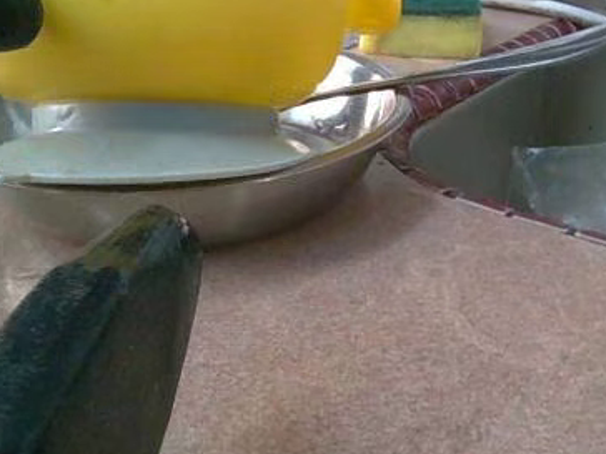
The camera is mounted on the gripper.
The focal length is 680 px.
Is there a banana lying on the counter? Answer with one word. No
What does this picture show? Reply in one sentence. A kitchen counter beside a sink, with a yellow container and a whitish plate-like item in a shiny metal dish, a sponge behind, and dark gripper fingers at the left edge.
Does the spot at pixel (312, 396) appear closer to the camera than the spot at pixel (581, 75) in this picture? Yes
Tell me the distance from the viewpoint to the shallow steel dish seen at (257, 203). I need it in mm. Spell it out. One hundred seventy millimetres
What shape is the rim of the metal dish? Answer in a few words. Round
